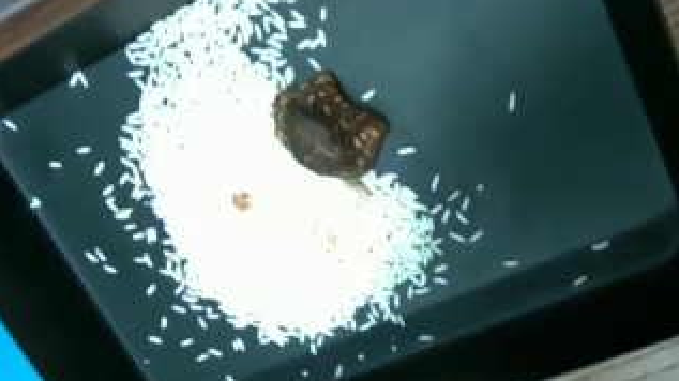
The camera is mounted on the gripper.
Input: What's the distance between the point at (352,99) and the point at (136,5)? Measure in inches.
Output: 3.3
Input: What is the true 3D distance from the point at (375,197) to the point at (103,99)? Measure in inches.
Output: 4.6
Input: Given 5.8 inches, is the point at (136,5) nearer the camera than that?
Output: no
Input: How far is the point at (352,99) from me, looking through this camera? Measure in inches.
Output: 10.7
